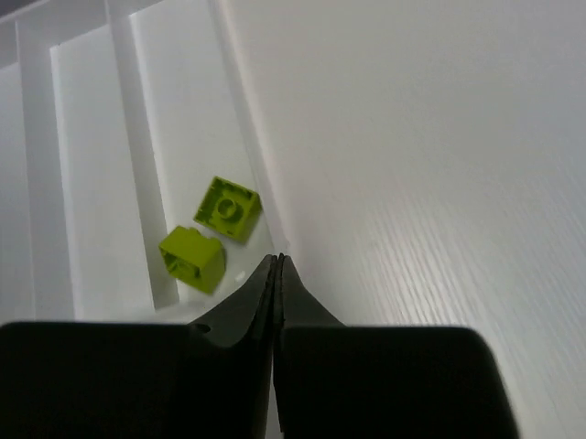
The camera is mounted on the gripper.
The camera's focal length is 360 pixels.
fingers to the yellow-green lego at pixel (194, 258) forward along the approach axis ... 0.031 meters.
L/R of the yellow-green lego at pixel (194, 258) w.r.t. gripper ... Left.
